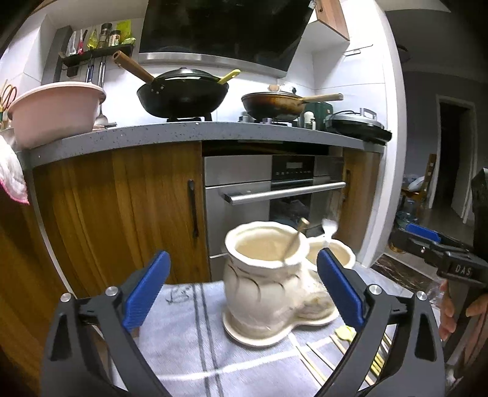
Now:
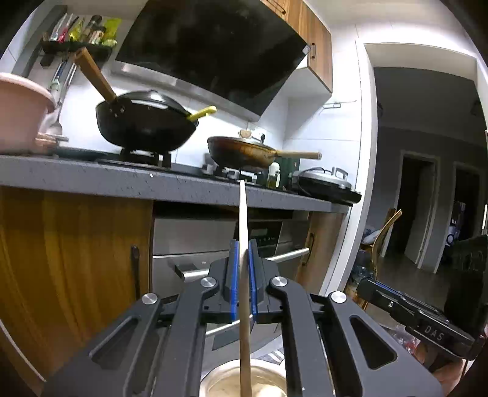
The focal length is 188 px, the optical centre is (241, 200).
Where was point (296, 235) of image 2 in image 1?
[331, 171]
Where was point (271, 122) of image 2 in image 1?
[300, 76]
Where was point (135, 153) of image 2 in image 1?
[180, 119]
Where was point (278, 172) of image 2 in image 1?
[312, 119]
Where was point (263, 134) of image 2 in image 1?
[293, 88]
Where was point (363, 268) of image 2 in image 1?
[408, 214]
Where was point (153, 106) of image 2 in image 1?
[187, 78]
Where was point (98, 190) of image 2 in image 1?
[158, 140]
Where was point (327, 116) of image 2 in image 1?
[350, 63]
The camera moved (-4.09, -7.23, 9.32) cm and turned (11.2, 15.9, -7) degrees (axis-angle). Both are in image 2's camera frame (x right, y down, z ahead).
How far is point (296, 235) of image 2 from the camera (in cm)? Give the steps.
Match in image 1: (331, 171)
Lens distortion: too large to triangulate
Depth: about 66.2 cm
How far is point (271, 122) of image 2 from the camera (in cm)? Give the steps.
Match in image 1: (300, 76)
Lens distortion: too large to triangulate
Depth: about 126.5 cm
